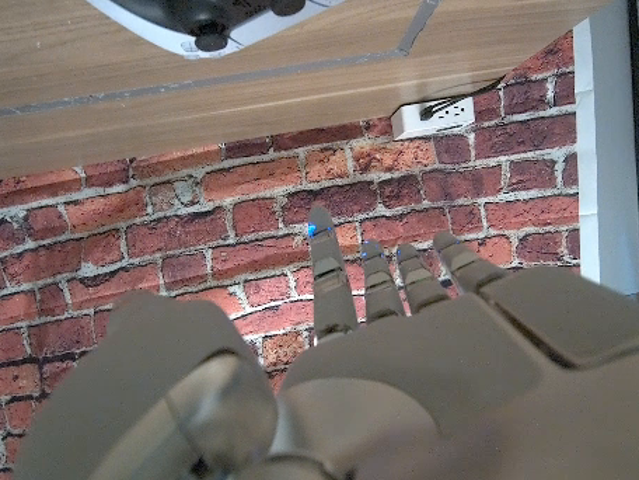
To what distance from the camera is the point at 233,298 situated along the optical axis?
584mm

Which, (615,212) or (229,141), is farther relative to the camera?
(615,212)

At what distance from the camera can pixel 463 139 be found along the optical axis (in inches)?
24.61

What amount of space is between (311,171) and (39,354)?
633mm

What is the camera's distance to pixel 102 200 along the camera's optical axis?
0.628 m

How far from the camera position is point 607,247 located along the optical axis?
135.4cm

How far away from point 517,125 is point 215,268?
644 millimetres

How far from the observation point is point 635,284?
1350 millimetres

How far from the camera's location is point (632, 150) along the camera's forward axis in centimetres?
132.2

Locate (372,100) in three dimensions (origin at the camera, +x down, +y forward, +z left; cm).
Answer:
(-20.8, 50.5, -8.7)

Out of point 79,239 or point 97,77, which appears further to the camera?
point 79,239

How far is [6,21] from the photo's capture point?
0.226 meters

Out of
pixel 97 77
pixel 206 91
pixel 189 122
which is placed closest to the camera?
pixel 97 77

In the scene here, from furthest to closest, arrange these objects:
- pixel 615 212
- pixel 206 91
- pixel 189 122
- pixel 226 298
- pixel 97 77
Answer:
1. pixel 615 212
2. pixel 226 298
3. pixel 189 122
4. pixel 206 91
5. pixel 97 77

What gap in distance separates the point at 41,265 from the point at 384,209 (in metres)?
0.684

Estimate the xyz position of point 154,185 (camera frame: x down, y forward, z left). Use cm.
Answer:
(-9.4, 61.5, 31.0)

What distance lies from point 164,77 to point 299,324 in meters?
0.448

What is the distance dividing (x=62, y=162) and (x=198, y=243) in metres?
0.256

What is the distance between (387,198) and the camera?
0.606 meters

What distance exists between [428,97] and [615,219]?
1.426 metres

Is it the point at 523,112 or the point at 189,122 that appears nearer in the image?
the point at 189,122

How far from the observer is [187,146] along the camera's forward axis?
0.597 meters

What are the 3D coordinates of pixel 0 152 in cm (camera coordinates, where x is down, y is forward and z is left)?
(-11.4, 47.5, 45.2)
